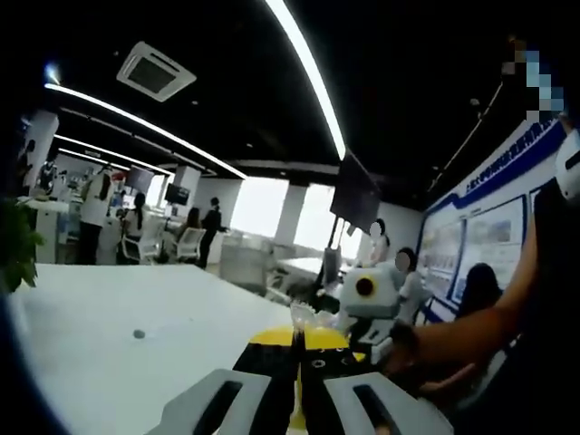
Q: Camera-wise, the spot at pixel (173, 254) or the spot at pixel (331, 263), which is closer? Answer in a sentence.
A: It looks like the spot at pixel (331, 263) is nearer.
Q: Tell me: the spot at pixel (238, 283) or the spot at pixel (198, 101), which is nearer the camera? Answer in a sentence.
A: The nearer one is the spot at pixel (238, 283).
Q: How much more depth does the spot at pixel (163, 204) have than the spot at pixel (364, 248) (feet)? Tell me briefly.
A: by 2.7 feet
